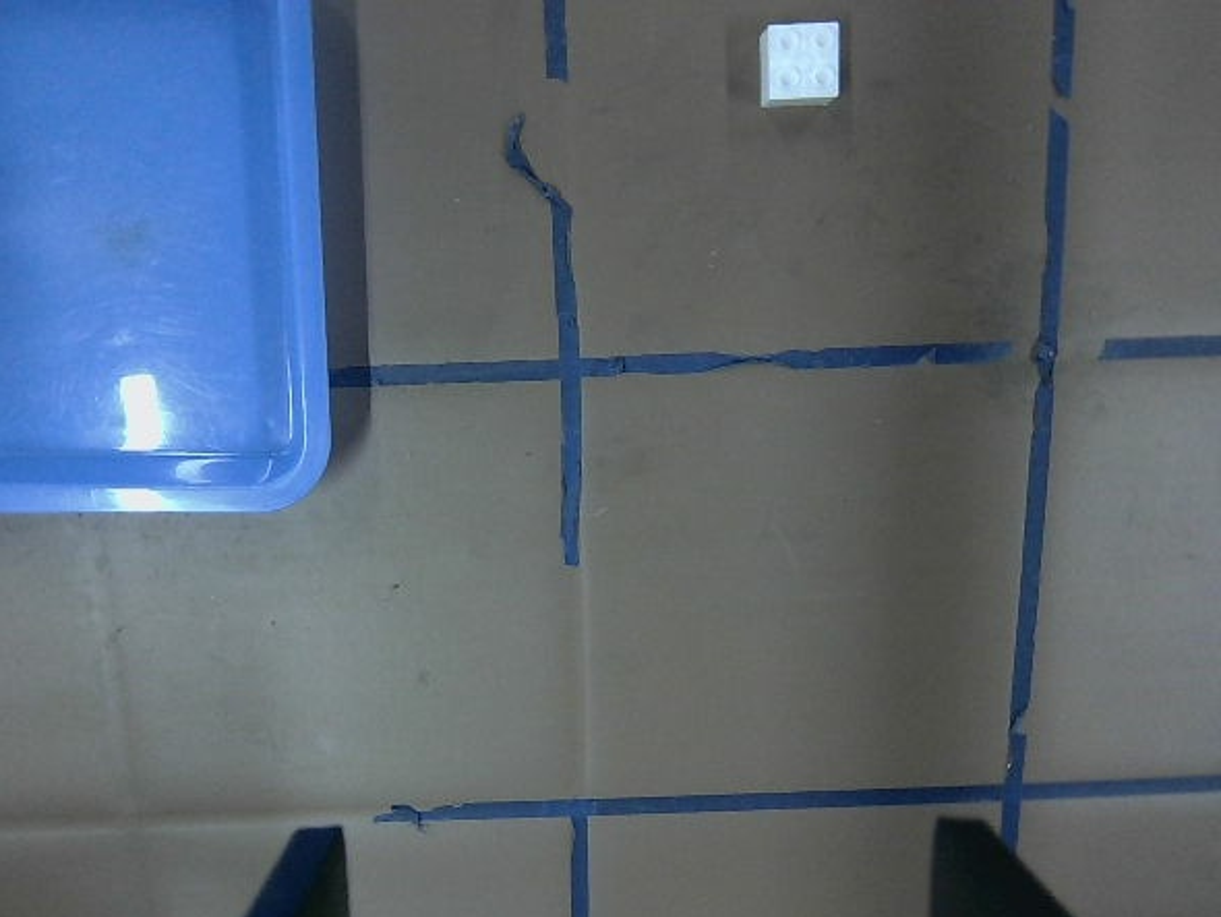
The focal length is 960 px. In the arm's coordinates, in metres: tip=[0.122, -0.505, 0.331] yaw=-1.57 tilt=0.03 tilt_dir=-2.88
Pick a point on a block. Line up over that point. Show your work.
Block: pixel (799, 52)
Spot straight below the gripper: (582, 515)
Offset right in the image ≈ 0.101 m
Offset up in the image ≈ 0.214 m
Image right, in the arm's axes = (cos(yaw), sin(yaw)) = (cos(-1.57), sin(-1.57)) = (0.001, -1.000)
Image up, in the arm's axes = (-sin(yaw), cos(yaw)) = (1.000, 0.001)
Move = offset right × image right + offset up × image up = 0.101 × (0.001, -1.000) + 0.214 × (1.000, 0.001) = (0.214, -0.101) m
Goal = tip + move = (0.122, -0.505) + (0.214, -0.101) = (0.336, -0.606) m
Distance to move = √(0.214² + (-0.101)²) = 0.237 m
Already lined up (within 0.02 m)? 0.237 ≥ 0.02, so no
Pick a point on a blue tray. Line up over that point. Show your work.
Blue tray: pixel (110, 280)
Spot straight below the gripper: (582, 515)
Offset right in the image ≈ -0.227 m
Offset up in the image ≈ 0.122 m
Image right, in the arm's axes = (cos(yaw), sin(yaw)) = (cos(-1.57), sin(-1.57)) = (0.001, -1.000)
Image up, in the arm's axes = (-sin(yaw), cos(yaw)) = (1.000, 0.001)
Move = offset right × image right + offset up × image up = -0.227 × (0.001, -1.000) + 0.122 × (1.000, 0.001) = (0.122, 0.227) m
Goal = tip + move = (0.122, -0.505) + (0.122, 0.227) = (0.244, -0.278) m
Distance to move = √(0.122² + 0.227²) = 0.258 m
Already lined up (within 0.02 m)? 0.258 ≥ 0.02, so no
